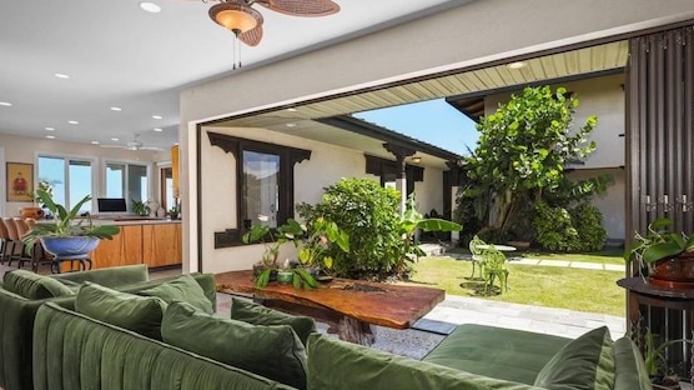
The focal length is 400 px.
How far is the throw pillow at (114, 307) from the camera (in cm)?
175.1
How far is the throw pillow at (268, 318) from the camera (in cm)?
160.4
